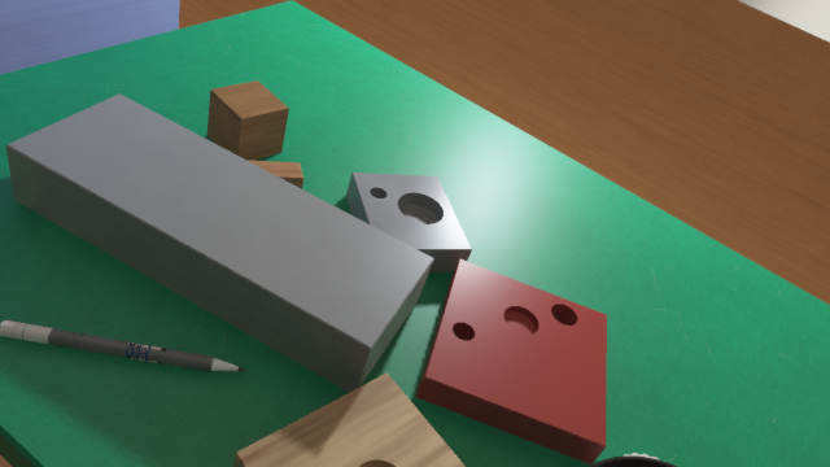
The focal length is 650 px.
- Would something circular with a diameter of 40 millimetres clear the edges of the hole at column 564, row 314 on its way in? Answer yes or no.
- No.
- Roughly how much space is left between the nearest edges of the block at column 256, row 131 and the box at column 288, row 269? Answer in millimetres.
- About 39 millimetres.
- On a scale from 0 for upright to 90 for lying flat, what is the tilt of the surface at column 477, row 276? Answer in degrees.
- About 90 deg.
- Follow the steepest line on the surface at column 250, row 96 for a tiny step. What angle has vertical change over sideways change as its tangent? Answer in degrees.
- About 0 deg.
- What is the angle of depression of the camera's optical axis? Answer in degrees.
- About 39 deg.
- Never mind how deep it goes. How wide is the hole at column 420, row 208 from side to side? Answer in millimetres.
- About 36 millimetres.
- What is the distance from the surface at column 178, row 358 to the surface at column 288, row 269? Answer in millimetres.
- About 76 millimetres.
